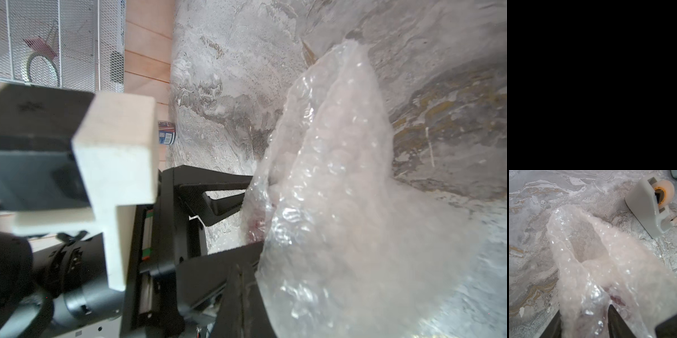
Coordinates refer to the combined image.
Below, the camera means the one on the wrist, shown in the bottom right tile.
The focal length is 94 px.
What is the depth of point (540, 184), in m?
0.186
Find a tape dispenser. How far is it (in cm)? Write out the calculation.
Pixel: (646, 208)
Edges: (639, 180), (673, 226)
Size in the image = √((673 - 639)² + (226 - 180)²) = 57 px
True size ≈ 10.7 cm
Depth = focal length · true size / size in the image = 94 · 10.7 / 57 = 17.6 cm
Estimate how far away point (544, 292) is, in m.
0.150
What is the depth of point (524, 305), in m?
0.141
